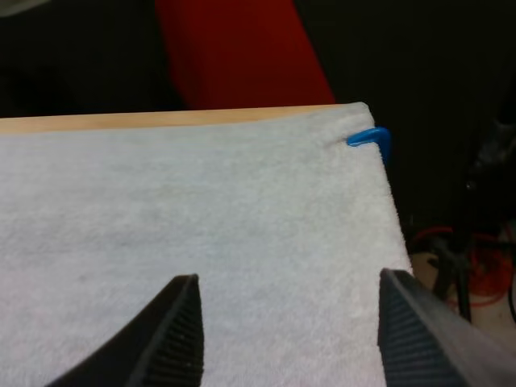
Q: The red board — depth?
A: 86.8 centimeters
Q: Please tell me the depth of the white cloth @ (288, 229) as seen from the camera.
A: 51.7 centimeters
